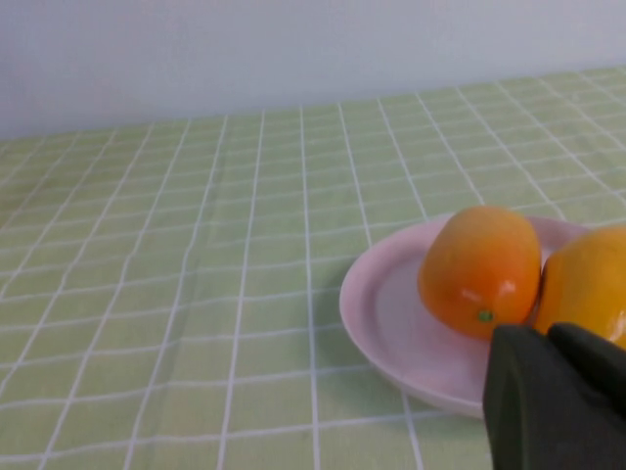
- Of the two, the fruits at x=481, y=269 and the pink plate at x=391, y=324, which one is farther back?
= pink plate
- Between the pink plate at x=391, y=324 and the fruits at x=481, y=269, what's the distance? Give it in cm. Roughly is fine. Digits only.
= 8
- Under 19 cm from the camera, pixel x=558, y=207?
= nope
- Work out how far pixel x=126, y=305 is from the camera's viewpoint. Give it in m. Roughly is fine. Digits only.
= 0.43
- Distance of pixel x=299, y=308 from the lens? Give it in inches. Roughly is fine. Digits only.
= 15
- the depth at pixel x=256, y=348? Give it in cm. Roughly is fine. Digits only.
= 36
